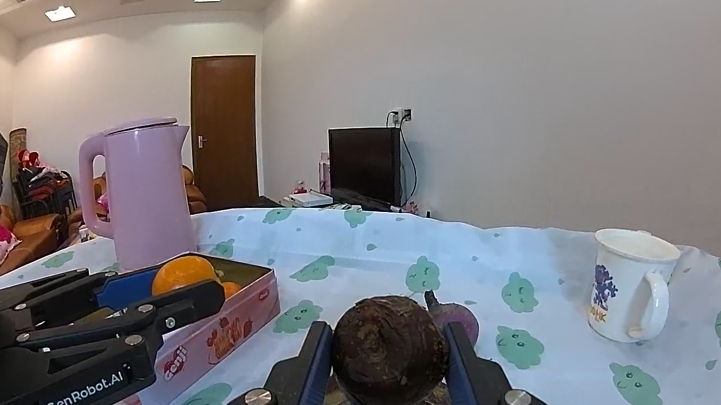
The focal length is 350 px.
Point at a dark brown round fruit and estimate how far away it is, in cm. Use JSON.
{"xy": [391, 353], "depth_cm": 10.4}
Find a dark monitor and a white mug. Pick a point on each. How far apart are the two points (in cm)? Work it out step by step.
Dark monitor: pixel (362, 155), depth ≈ 209.5 cm
White mug: pixel (635, 263), depth ≈ 25.7 cm
Offset across the image ≈ 65.0 cm
Depth offset = 209.5 − 25.7 = 183.8 cm
Total distance = √(offset across the image² + depth offset²) = √(65.0² + 183.8²) = 195.0 cm
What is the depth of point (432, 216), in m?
1.876
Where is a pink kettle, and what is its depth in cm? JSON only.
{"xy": [150, 227], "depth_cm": 41.9}
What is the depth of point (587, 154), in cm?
112.2
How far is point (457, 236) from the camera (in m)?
0.460
